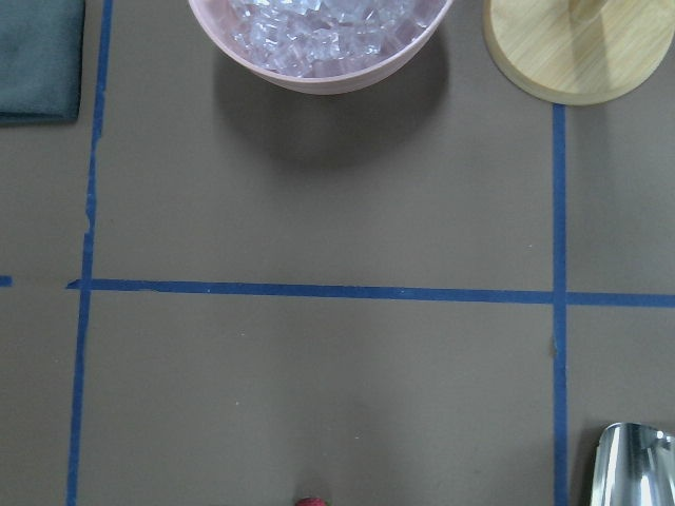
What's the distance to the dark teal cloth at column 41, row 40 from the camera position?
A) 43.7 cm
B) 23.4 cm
A
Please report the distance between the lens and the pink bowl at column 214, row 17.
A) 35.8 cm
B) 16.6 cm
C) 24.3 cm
A
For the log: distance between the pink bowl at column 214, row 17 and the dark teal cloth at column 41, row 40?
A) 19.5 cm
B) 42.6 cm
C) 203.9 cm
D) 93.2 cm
A
